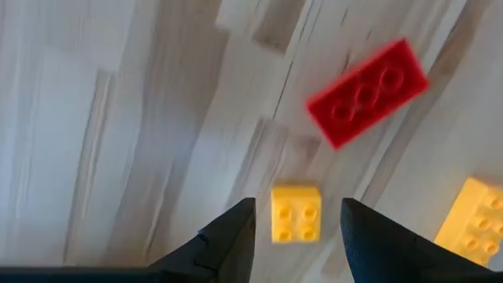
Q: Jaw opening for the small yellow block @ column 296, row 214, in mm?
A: ~33 mm
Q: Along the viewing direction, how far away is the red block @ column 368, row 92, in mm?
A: ~164 mm
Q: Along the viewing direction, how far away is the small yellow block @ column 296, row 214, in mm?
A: ~187 mm
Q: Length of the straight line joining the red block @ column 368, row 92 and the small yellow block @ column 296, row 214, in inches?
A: ~3.4 in
